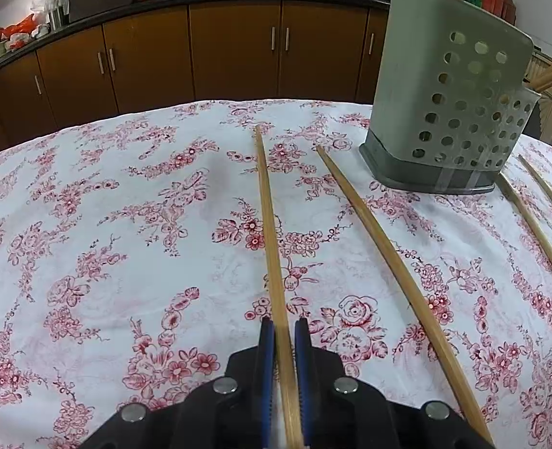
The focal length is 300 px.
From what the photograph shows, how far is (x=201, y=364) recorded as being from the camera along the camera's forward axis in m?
0.115

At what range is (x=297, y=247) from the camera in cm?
16.4

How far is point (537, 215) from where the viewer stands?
20.5cm

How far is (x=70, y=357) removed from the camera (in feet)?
0.359

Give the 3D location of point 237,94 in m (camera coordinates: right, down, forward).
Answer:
(-0.182, -0.609, 1.287)

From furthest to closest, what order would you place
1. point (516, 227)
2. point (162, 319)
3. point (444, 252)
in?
point (516, 227) > point (444, 252) > point (162, 319)

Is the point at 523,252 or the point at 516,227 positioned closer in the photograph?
the point at 523,252

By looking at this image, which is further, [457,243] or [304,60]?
[304,60]

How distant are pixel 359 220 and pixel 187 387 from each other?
0.447 ft

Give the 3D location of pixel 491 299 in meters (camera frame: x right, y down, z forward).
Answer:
(0.130, 0.042, 0.140)

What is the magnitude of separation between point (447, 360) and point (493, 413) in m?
0.041

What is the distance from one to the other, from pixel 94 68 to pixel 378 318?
147.7 cm

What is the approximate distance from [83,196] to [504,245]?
0.321 meters

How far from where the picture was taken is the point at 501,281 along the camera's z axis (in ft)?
0.491

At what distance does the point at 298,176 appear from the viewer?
0.694ft

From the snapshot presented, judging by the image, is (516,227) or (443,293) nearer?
(443,293)

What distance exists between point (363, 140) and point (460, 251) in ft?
0.439

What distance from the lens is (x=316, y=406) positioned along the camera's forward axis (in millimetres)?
70

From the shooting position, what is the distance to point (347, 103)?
1.030ft

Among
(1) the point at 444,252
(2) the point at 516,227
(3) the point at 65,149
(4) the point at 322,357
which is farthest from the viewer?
(3) the point at 65,149

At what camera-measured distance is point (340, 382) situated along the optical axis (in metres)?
0.076

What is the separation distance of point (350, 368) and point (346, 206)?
0.106 metres

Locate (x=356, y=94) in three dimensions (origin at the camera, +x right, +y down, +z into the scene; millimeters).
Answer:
(392, -655, 1345)
